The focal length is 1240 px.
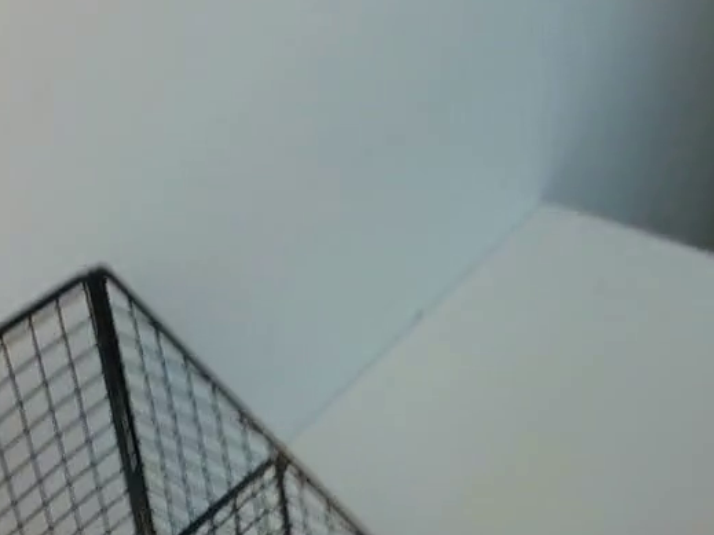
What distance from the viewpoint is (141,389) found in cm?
59.7

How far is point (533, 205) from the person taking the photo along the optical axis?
0.953 metres

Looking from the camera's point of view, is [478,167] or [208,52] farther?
[478,167]

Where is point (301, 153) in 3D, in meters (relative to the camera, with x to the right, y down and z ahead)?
(-0.030, -0.062, 0.674)

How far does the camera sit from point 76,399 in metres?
0.564

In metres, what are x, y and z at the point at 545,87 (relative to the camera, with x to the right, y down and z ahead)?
(0.135, -0.129, 0.900)

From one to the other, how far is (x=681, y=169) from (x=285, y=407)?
0.620m

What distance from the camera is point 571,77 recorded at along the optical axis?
931mm

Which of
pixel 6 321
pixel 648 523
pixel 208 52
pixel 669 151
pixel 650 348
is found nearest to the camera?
pixel 6 321

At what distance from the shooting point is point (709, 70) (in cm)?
117.8

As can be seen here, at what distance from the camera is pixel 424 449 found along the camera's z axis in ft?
2.497

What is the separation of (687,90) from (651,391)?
0.445 metres

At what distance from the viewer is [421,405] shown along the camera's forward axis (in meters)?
0.794

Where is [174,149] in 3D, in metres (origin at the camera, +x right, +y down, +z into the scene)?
(-0.086, -0.056, 0.585)

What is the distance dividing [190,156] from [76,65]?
92 mm

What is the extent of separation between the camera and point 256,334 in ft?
2.265

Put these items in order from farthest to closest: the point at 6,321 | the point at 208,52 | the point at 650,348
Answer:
the point at 650,348, the point at 208,52, the point at 6,321

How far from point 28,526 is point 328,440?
0.239m

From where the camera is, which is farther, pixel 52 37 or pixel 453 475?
pixel 453 475

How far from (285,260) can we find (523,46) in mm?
263

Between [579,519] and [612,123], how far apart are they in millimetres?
423

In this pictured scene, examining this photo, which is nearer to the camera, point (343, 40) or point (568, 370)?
point (343, 40)

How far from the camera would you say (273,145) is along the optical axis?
2.134 feet
